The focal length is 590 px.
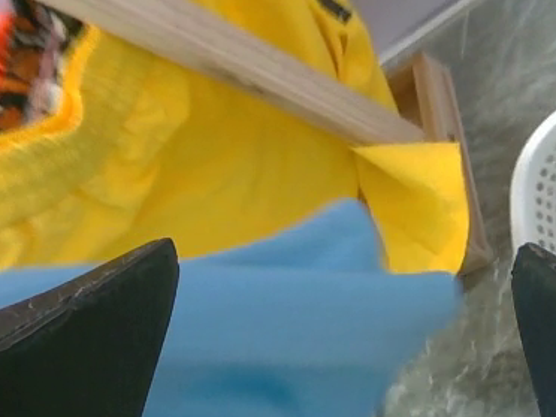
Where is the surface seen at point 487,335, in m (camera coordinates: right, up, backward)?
(0.191, -0.116, -0.521)

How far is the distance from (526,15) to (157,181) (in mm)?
410

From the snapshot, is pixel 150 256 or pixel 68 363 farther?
pixel 150 256

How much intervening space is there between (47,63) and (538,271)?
1.550 feet

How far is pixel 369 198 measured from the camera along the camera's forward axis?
57.5 cm

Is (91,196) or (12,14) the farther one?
(12,14)

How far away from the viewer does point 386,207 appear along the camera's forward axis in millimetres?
559

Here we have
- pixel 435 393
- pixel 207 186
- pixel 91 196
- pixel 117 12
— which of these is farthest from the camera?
pixel 435 393

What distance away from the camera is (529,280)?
12.8cm

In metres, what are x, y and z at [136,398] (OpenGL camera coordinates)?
(-0.030, -0.040, -0.132)

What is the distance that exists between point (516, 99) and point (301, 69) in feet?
0.77

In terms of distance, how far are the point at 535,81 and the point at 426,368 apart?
0.30m

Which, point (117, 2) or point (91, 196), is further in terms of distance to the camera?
point (91, 196)

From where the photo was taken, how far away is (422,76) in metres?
0.60

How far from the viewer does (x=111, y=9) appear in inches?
14.69

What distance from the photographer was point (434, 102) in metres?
0.59

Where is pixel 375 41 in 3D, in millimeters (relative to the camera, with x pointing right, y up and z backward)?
(127, 218, -746)

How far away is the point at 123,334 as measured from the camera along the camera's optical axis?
4.90 inches

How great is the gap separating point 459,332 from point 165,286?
456mm

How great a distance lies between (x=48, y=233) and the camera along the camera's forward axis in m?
0.40

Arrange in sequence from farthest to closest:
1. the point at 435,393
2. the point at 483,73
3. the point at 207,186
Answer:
the point at 483,73, the point at 435,393, the point at 207,186

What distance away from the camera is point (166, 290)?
14.8 cm

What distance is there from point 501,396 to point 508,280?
102 millimetres
